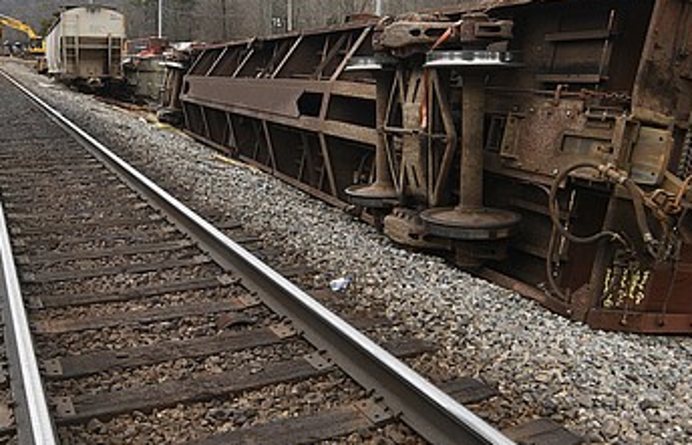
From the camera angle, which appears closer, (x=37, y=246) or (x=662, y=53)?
(x=662, y=53)

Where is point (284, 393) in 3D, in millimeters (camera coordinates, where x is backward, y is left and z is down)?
(-3382, 290, 801)

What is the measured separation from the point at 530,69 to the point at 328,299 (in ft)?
7.99

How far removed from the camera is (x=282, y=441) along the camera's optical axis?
2.93 meters

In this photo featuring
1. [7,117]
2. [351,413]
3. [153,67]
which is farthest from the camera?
[153,67]

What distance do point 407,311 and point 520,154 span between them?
160cm

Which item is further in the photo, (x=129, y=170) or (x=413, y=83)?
(x=129, y=170)

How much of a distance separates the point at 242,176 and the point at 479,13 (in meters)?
4.69

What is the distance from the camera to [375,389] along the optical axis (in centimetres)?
335

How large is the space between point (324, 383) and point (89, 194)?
4.92 m

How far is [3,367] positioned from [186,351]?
89cm

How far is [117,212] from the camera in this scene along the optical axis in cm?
671

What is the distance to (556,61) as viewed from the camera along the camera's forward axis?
534 centimetres

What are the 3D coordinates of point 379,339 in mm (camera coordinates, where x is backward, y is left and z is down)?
(-3979, -179, 639)

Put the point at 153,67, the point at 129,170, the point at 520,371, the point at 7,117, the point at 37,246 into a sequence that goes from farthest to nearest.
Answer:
the point at 153,67 → the point at 7,117 → the point at 129,170 → the point at 37,246 → the point at 520,371

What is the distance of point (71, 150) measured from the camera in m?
10.6

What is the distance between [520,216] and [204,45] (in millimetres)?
9564

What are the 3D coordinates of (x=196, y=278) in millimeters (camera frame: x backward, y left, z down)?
(-4886, 1028, 384)

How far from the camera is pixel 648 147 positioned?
4.40 m

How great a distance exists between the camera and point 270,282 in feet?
15.0

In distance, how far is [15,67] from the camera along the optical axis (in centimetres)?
5230

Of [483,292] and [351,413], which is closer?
[351,413]

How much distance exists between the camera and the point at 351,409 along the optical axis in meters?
3.20
